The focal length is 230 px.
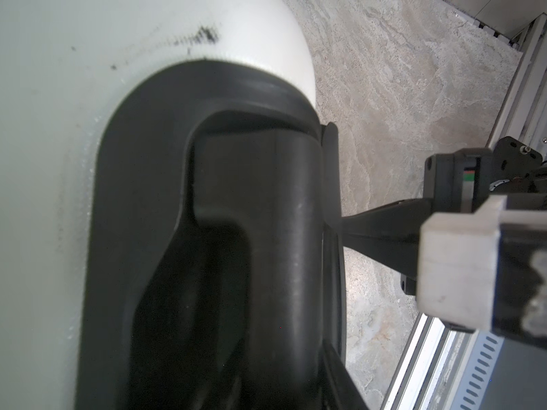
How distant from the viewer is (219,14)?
0.251 ft

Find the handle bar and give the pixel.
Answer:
[278, 249]

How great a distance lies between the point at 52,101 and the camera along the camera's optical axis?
0.08 metres

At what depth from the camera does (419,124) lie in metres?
0.35

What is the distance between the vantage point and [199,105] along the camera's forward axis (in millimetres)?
74

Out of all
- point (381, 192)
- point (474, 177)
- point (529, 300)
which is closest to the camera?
point (529, 300)

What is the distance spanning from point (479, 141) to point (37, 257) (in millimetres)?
503

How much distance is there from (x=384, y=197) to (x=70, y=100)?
13.78 inches

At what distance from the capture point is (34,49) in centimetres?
7.7

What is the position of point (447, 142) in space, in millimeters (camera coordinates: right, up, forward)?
(278, 93, 349)

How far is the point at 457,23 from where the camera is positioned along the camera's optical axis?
1.210 feet

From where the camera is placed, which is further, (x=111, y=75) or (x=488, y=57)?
(x=488, y=57)

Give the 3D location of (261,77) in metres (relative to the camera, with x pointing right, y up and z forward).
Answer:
(-0.004, 0.040, 0.078)

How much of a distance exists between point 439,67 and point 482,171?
34.0 cm

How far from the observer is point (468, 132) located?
35.2 cm

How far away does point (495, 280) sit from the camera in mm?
65

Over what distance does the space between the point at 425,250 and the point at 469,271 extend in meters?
0.01

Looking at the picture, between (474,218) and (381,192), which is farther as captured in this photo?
(381,192)
